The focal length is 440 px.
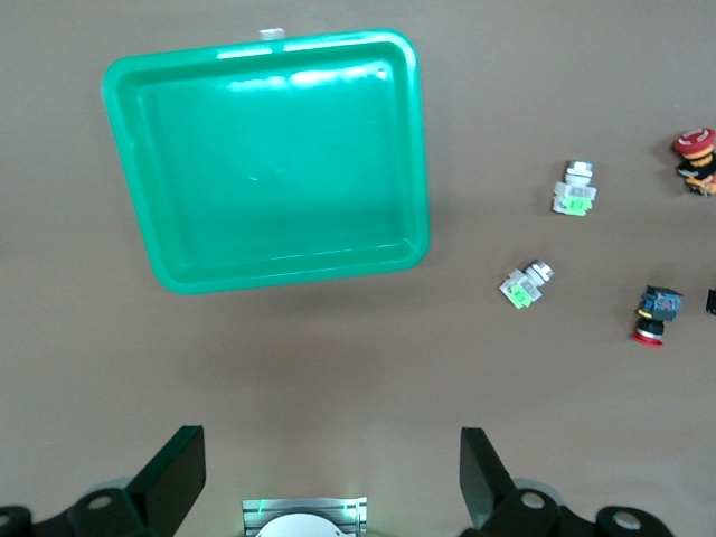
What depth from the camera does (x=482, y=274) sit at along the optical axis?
1.855 ft

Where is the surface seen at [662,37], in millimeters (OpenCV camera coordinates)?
(336, -263, 480)

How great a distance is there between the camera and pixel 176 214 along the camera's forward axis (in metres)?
0.520

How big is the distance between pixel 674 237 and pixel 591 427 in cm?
30.4

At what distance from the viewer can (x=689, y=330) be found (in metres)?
0.609

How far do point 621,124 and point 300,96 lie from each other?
0.378m

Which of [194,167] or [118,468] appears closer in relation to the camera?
[194,167]

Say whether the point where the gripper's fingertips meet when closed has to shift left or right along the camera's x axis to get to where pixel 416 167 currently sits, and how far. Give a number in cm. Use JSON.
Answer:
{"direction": "right", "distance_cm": 7.2}

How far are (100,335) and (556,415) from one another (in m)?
0.656

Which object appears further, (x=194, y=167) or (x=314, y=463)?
(x=314, y=463)

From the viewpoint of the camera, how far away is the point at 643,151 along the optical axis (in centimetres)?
52.2

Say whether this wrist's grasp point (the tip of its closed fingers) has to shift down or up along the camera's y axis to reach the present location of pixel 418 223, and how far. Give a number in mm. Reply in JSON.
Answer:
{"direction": "up", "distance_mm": 121}

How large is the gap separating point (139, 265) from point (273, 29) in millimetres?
322

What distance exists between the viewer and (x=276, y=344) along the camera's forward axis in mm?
585

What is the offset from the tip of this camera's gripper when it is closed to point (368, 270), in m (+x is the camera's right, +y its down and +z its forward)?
(0.019, -0.066, 0.364)

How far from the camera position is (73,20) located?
450mm

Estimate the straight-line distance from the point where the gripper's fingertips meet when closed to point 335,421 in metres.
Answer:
0.492

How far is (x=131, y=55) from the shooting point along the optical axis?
46.3cm

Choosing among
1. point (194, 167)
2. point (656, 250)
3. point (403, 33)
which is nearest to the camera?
point (403, 33)

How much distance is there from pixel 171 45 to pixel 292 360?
15.89 inches

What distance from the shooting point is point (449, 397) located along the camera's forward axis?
62.6 cm

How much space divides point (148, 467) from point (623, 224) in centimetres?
59.7

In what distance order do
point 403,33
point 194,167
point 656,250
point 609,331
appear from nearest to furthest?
point 403,33 → point 194,167 → point 656,250 → point 609,331

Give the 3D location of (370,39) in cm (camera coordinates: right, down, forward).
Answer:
(1.0, -23.9, 44.1)

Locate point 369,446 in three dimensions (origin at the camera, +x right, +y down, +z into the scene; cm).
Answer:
(1.2, 26.0, 64.9)

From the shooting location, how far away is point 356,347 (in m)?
0.592

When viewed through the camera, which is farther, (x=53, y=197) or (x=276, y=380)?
(x=276, y=380)
